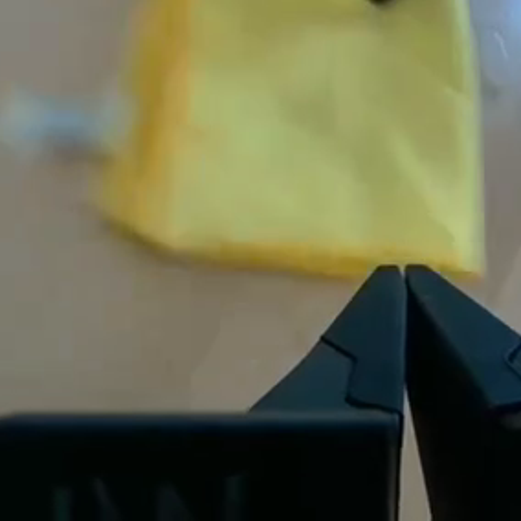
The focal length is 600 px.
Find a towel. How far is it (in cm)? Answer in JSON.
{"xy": [299, 99], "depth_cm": 24.3}
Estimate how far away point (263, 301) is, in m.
0.216
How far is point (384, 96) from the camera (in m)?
0.262
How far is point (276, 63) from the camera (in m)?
0.243
